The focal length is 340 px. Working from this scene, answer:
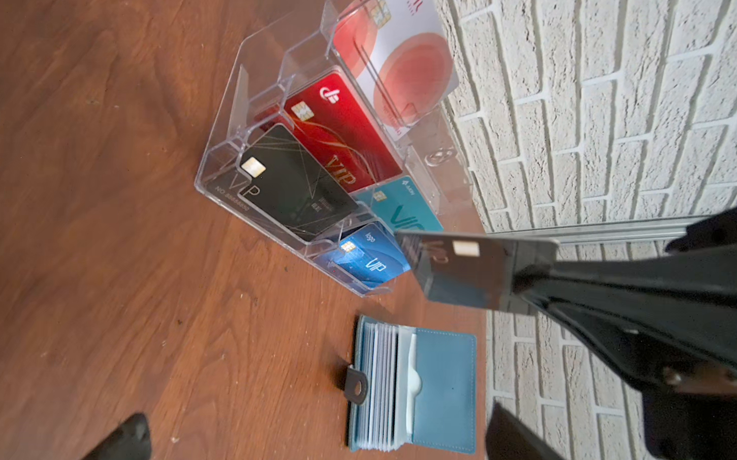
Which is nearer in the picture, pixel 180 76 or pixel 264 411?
pixel 180 76

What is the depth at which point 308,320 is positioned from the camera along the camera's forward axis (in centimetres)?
25.5

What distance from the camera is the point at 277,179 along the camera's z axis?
190 millimetres

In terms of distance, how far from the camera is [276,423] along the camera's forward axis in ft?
0.711

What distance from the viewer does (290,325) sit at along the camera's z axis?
23.7 centimetres

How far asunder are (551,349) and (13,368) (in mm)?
921

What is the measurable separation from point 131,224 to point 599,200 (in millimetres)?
909

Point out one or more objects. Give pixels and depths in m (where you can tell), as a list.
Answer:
- clear acrylic rack (221,152)
- dark credit card (464,273): 0.150 m
- red circle (406,57): 0.208 m

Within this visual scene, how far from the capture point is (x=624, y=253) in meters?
0.870

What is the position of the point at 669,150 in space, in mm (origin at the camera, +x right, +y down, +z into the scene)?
(515, -131, 685)

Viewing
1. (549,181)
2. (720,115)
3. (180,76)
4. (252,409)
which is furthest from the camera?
(549,181)

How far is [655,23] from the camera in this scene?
1.648 feet

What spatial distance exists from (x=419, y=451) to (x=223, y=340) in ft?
1.134

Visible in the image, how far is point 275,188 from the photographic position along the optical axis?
19.5cm

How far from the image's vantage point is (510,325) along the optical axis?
0.888 meters

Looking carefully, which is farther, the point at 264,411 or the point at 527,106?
the point at 527,106

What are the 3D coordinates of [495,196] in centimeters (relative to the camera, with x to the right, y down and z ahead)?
(28.7, -7.3, 85.0)

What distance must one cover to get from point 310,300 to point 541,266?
0.164m
